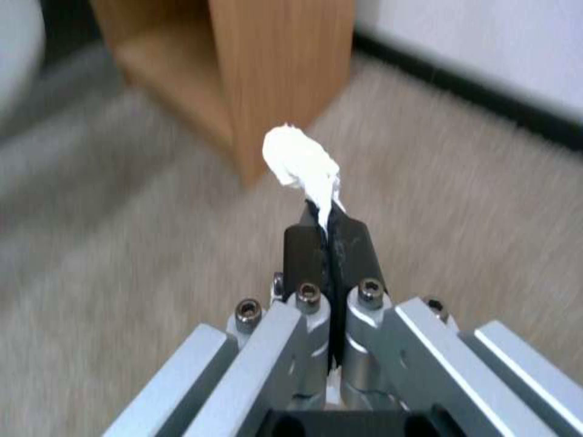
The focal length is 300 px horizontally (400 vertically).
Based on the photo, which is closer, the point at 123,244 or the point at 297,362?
the point at 297,362

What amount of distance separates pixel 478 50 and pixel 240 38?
421mm

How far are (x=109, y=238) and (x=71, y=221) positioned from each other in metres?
0.08

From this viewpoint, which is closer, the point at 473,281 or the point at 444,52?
the point at 473,281

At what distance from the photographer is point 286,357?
0.07 metres

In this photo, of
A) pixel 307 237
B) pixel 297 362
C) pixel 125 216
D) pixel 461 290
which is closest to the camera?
pixel 297 362

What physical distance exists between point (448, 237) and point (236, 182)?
34.6 cm

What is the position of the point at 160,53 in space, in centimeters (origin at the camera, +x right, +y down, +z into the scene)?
(-28.7, -27.1, 63.7)

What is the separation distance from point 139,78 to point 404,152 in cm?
53.6

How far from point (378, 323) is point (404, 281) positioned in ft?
1.14

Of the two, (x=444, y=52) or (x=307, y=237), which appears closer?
(x=307, y=237)

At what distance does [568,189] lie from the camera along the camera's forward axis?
0.48m

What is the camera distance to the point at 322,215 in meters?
0.13

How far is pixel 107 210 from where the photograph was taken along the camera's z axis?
49.9cm

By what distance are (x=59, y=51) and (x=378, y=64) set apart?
778mm

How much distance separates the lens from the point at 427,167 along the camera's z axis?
522 mm

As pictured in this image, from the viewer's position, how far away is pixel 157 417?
59 mm

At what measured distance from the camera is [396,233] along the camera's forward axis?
450 millimetres

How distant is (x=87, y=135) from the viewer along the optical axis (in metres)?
0.61

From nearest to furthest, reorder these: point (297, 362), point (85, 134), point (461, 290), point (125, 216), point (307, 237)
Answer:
1. point (297, 362)
2. point (307, 237)
3. point (461, 290)
4. point (125, 216)
5. point (85, 134)

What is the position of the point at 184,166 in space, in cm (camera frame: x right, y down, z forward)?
(-20.0, -7.4, 54.6)

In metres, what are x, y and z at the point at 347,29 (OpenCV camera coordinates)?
(0.104, -0.276, 0.570)

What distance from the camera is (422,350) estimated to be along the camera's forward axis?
0.07 metres
